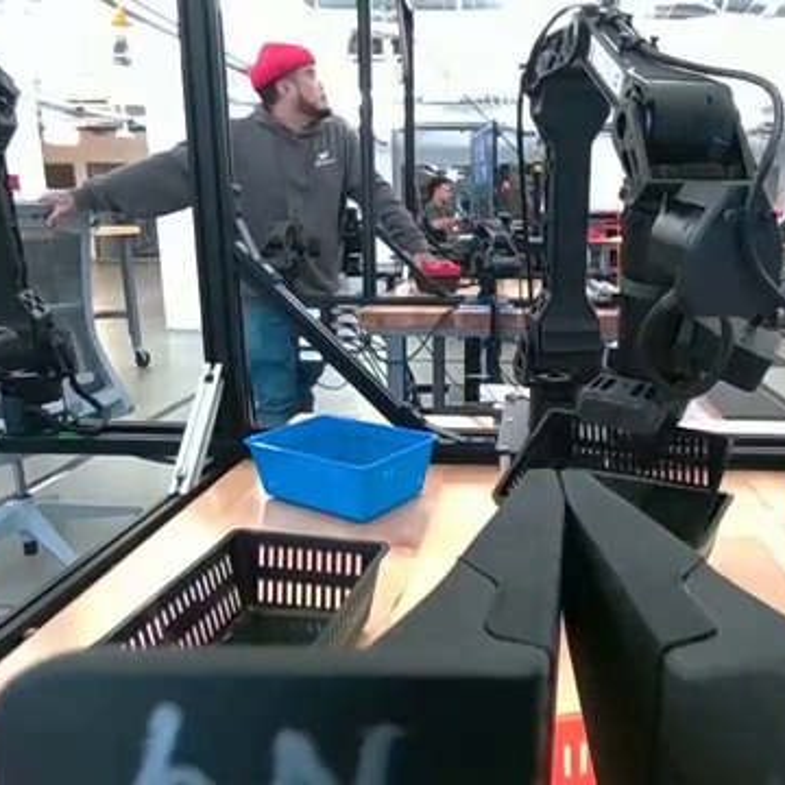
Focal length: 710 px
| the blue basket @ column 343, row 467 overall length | 0.169 m |
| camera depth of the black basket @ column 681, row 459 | 0.676 m |
